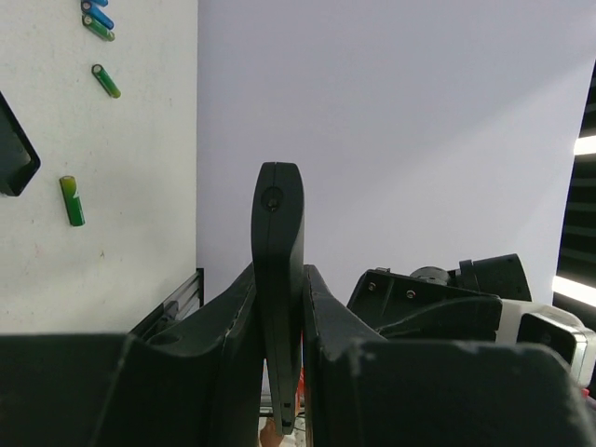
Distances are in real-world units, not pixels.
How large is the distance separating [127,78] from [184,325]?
424mm

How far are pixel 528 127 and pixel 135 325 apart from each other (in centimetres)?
90.8

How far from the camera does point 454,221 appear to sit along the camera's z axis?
856 mm

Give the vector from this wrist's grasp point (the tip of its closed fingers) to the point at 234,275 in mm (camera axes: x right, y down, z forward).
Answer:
(-137, 92, 695)

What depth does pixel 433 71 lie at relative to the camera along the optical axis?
2.673 feet

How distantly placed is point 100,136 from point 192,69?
1.371 feet

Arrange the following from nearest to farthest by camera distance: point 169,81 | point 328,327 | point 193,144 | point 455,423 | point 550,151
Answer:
1. point 455,423
2. point 328,327
3. point 169,81
4. point 193,144
5. point 550,151

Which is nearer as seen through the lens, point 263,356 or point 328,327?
point 328,327

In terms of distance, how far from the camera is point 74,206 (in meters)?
0.31

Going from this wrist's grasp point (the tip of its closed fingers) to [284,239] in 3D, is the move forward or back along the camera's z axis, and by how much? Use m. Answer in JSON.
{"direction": "back", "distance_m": 0.060}

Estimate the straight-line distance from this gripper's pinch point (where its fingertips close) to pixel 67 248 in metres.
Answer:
0.25

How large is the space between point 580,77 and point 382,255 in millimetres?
613

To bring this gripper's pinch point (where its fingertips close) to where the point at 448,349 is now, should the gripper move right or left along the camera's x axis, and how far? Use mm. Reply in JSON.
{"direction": "right", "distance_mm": 19}

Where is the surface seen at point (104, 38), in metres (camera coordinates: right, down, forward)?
(-0.190, -0.188, 0.359)

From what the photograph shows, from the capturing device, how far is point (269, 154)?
81.5 centimetres

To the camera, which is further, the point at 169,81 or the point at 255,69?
the point at 255,69

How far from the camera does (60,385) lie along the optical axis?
0.03m

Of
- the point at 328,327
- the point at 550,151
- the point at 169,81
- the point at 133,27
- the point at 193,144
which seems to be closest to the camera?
the point at 328,327

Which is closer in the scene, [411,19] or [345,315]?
[345,315]

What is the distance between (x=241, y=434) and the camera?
0.274ft

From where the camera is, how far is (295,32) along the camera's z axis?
0.79 metres

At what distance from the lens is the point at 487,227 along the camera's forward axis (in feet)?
2.83

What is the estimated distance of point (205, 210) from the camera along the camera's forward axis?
0.82 m

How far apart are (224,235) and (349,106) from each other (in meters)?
0.40

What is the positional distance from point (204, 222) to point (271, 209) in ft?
2.48

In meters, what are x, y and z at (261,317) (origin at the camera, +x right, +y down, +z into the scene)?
(-0.010, 0.026, 0.106)

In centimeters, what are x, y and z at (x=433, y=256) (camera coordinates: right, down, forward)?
(32.5, 6.8, 86.4)
